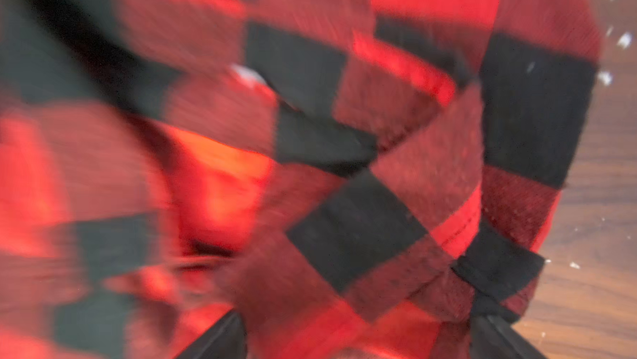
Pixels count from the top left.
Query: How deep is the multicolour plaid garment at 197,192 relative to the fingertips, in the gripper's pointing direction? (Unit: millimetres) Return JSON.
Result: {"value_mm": 24}
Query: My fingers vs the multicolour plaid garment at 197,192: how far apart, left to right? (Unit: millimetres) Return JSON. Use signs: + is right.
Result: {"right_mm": -60}
